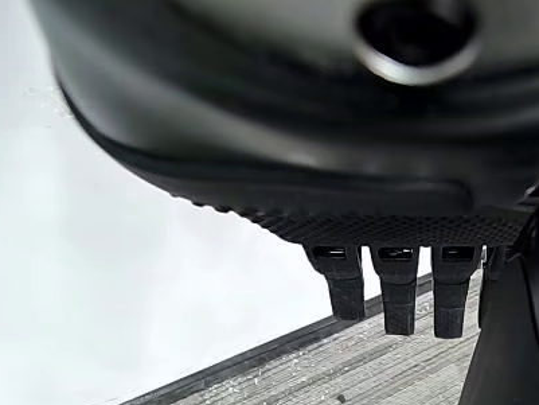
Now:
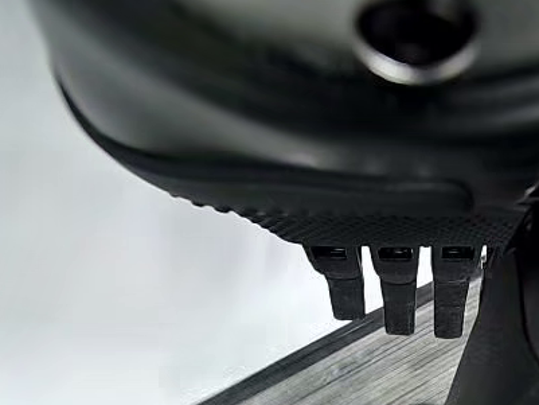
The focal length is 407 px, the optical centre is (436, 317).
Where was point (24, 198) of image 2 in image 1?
hidden
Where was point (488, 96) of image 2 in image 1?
on the gripper
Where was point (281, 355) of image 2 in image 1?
hidden
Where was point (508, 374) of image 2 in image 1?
on the gripper
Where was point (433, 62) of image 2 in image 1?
on the gripper
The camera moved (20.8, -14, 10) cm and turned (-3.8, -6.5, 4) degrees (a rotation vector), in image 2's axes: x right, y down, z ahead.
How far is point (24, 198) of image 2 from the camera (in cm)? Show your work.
Match in image 1: hidden, so can't triangulate
Estimated depth ≈ 18.5 cm
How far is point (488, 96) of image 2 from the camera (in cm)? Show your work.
Match in image 1: it moves with the camera, so can't triangulate
Estimated depth ≈ 4.5 cm
